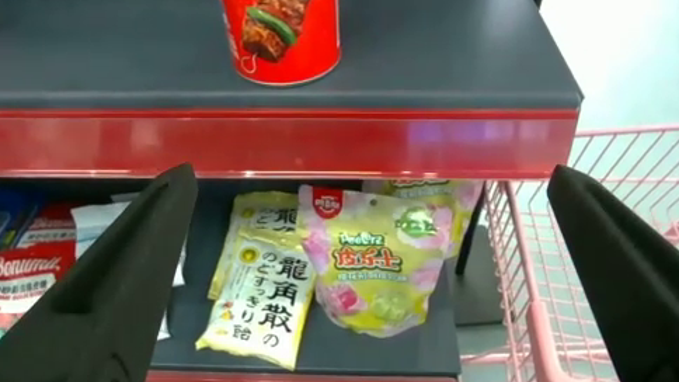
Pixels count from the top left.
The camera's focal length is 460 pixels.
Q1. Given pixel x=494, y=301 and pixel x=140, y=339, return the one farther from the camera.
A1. pixel x=494, y=301

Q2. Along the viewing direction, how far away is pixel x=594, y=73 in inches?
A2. 77.1 in

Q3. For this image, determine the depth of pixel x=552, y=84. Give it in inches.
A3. 10.0 in

